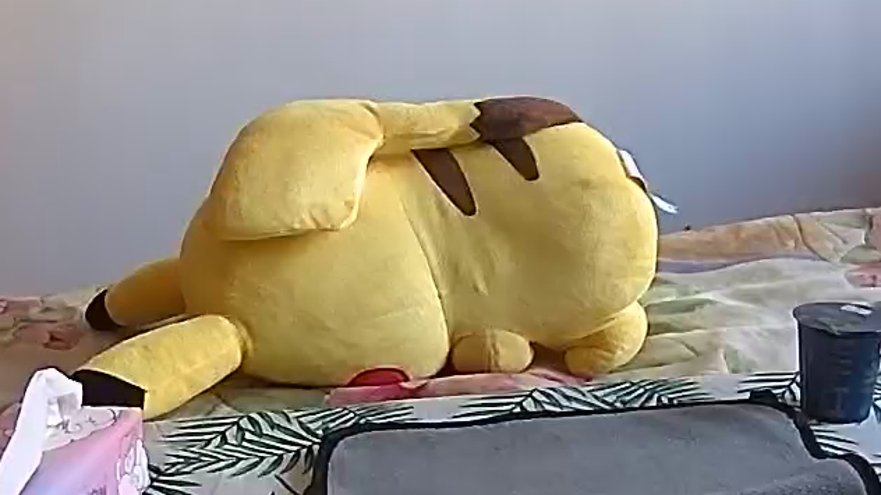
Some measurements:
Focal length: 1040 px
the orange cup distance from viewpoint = not in the image
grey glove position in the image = grey glove not found
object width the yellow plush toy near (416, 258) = 211 mm
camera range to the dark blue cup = 634 mm
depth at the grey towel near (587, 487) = 543 mm
